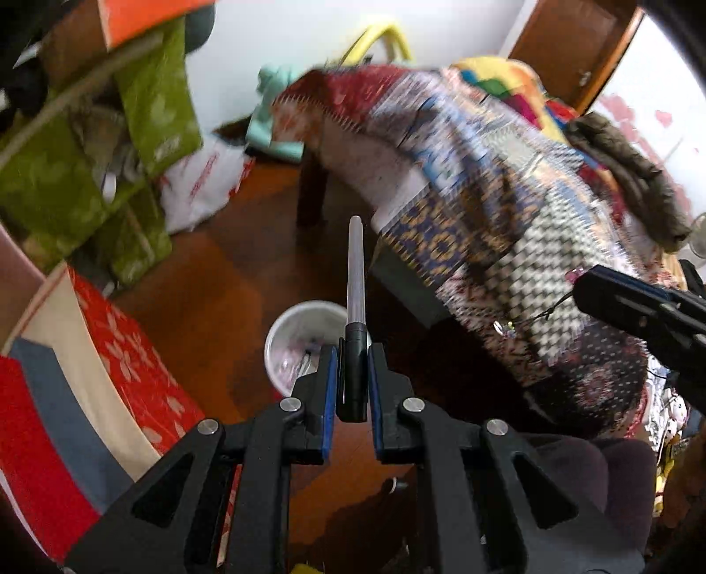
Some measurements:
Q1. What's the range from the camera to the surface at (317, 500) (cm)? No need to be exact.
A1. 47

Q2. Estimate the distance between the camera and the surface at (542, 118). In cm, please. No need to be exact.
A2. 58

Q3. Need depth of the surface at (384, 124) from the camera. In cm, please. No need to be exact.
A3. 36

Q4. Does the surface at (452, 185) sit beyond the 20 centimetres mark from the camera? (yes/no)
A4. yes

